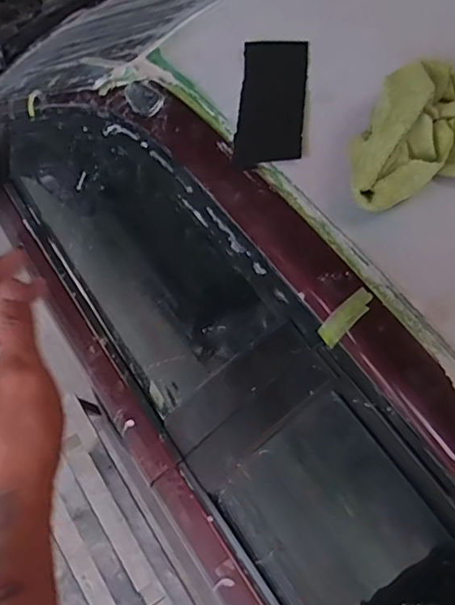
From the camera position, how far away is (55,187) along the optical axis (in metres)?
1.225

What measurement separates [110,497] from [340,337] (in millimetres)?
907

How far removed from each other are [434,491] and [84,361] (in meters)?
0.838

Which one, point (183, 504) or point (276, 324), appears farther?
point (183, 504)

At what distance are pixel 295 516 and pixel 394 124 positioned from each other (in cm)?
68.0

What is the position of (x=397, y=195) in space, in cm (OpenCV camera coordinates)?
(19.0, -11.9, 59.6)

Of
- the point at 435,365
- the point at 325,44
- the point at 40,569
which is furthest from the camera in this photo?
the point at 325,44

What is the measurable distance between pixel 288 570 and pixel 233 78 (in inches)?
31.50

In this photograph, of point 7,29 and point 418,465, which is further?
point 7,29

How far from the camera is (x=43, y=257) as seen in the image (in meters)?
1.299

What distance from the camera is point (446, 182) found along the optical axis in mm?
631

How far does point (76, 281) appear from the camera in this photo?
1203 millimetres

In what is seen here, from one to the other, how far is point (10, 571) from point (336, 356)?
39.9 centimetres

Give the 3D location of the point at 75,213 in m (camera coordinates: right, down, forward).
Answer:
(-0.325, -0.191, 1.207)

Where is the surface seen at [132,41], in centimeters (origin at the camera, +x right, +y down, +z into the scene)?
(-16.9, -47.0, 100.9)

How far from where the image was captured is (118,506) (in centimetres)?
128.5

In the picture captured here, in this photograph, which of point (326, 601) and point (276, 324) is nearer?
point (276, 324)

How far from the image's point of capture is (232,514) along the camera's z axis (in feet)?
2.994

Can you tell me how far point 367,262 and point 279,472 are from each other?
1.681ft

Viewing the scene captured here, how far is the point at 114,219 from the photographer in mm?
1188

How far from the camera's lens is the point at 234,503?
3.158ft

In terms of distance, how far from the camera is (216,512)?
932 mm

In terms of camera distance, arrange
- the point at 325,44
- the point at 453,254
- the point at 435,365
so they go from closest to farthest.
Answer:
1. the point at 435,365
2. the point at 453,254
3. the point at 325,44
